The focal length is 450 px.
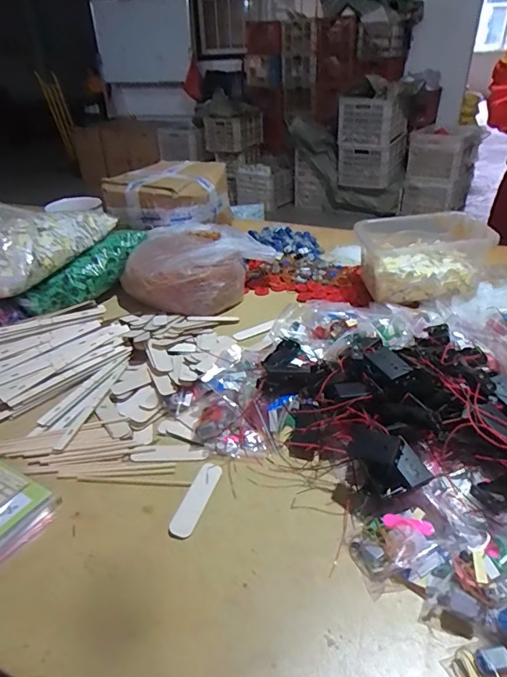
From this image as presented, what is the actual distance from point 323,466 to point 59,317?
1.686 ft

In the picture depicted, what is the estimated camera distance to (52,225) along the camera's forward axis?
879 mm

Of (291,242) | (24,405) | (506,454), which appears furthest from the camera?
(291,242)

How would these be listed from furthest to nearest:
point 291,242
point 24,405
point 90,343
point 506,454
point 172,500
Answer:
point 291,242 → point 90,343 → point 24,405 → point 172,500 → point 506,454

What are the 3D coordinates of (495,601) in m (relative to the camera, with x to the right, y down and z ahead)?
(0.216, 0.235, 0.403)

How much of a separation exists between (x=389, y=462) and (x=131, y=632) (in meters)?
0.301

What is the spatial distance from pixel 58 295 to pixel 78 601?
578 millimetres

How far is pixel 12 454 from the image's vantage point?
603 mm

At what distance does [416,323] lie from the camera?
73.7 cm

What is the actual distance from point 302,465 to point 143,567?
0.720 ft

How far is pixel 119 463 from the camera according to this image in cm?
58.7

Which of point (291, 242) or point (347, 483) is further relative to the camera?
point (291, 242)

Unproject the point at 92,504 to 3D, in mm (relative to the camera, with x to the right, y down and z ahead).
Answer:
(-191, 197, 535)

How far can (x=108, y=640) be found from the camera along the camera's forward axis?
0.412m

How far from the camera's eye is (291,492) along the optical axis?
0.539 meters

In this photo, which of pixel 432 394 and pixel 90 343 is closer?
pixel 432 394

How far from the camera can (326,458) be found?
0.582m

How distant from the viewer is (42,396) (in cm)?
69.3

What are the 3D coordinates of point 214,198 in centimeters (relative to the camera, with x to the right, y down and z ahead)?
(-10.1, -36.4, 117.3)

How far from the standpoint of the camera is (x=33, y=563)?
0.476m

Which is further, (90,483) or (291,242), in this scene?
(291,242)

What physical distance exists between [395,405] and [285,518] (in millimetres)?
185

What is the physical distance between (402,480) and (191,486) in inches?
9.69
